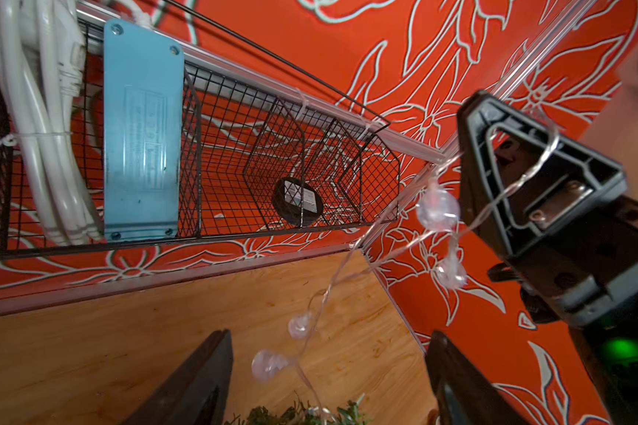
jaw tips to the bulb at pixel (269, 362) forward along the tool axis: 22.2 centimetres
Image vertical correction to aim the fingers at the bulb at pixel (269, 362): down
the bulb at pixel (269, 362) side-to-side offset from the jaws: 11.4 centimetres to the left
